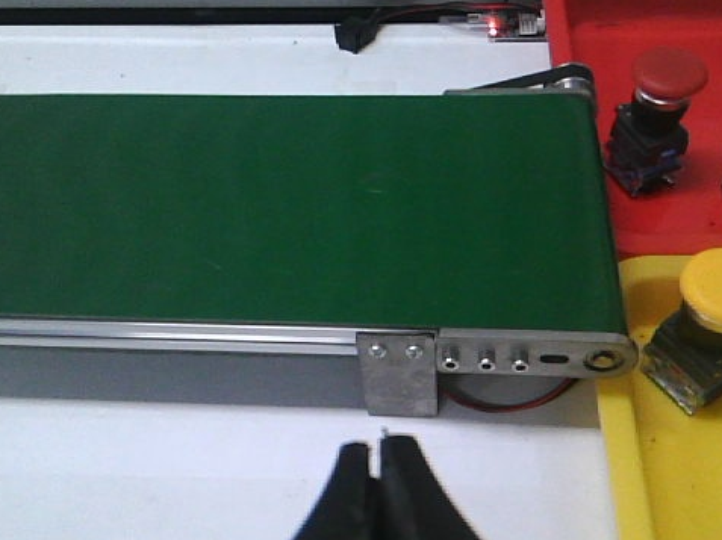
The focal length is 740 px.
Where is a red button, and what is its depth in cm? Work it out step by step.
Position in the image: (668, 73)
Edges: (633, 74), (707, 74)
Size in the image = 707 - 633 = 74 px
Physical size ≈ 3.6 cm
Depth = focal length * physical size / size in the image = 740 * 3.6 / 74 = 36.0 cm
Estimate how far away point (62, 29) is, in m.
0.576
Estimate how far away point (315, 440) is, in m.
0.357
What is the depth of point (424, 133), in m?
0.375
